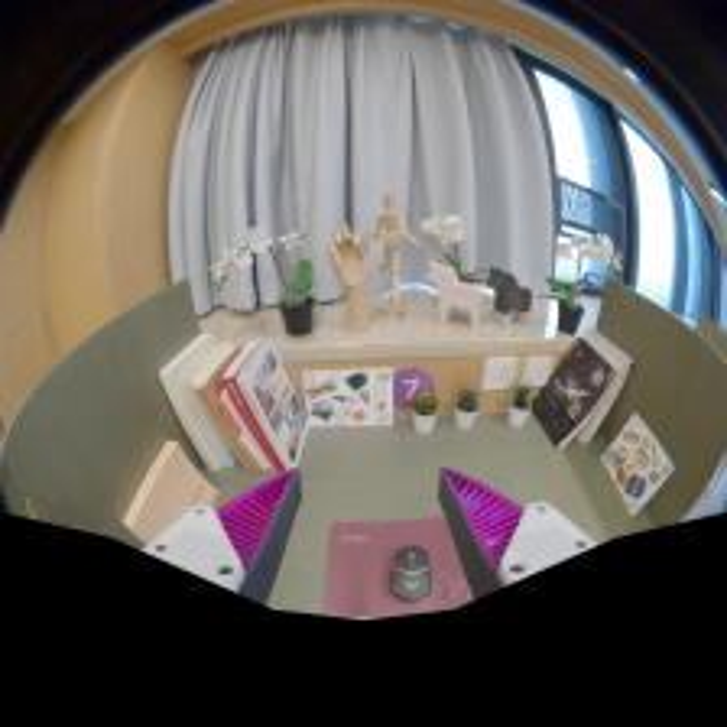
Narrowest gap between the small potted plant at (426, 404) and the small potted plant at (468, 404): 2 in
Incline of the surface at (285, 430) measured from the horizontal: 77°
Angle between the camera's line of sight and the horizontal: 29°
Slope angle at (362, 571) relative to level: 0°
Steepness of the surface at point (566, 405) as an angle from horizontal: 63°
